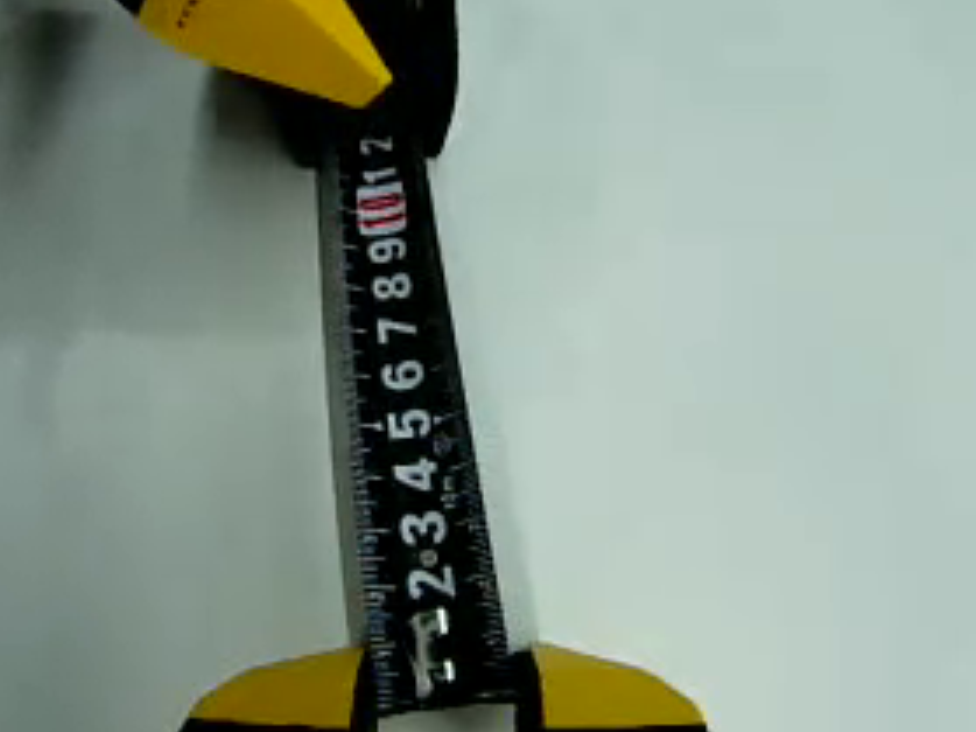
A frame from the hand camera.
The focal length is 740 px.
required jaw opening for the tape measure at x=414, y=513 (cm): 2.2
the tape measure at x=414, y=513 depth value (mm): 117
